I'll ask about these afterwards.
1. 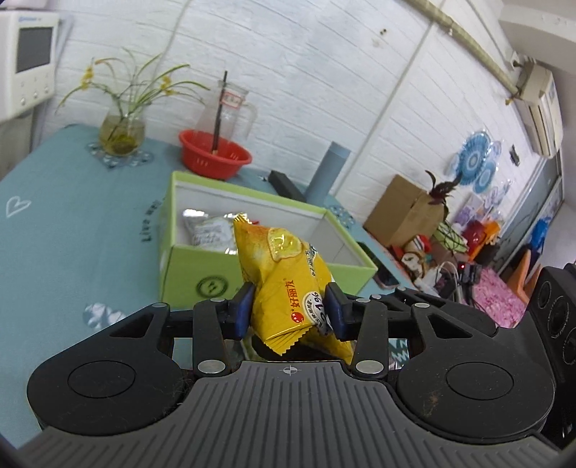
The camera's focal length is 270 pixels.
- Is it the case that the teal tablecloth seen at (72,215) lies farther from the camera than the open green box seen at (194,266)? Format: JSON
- {"value": true}
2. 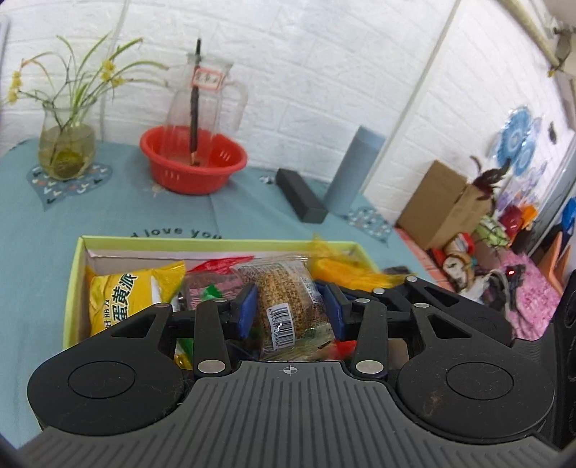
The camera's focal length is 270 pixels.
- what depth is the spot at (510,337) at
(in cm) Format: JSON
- {"value_cm": 10.1}
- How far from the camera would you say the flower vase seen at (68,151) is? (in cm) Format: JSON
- {"value_cm": 29.0}
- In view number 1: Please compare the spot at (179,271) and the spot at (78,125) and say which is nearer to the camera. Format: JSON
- {"value": "spot at (179,271)"}
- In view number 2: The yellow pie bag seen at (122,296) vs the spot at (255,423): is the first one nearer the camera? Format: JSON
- {"value": false}
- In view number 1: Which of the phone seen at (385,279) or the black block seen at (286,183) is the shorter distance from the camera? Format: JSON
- {"value": "phone"}
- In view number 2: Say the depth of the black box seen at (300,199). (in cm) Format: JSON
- {"value_cm": 48.2}
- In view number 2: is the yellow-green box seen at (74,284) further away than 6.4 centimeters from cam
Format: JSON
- {"value": true}
